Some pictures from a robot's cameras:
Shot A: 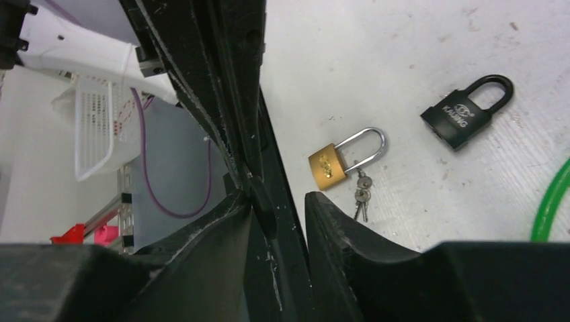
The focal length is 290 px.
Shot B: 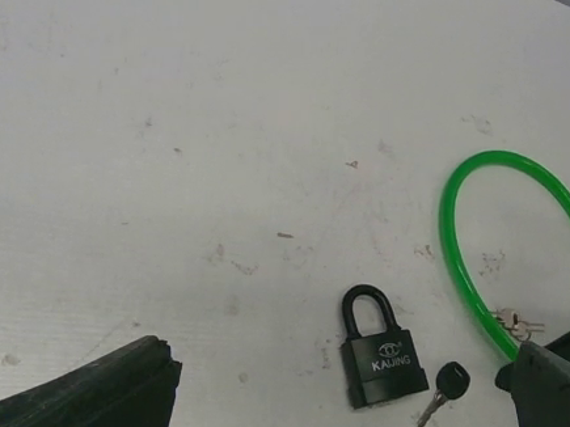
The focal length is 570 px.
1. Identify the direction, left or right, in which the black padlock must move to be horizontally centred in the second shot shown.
left
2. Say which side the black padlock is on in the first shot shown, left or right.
right
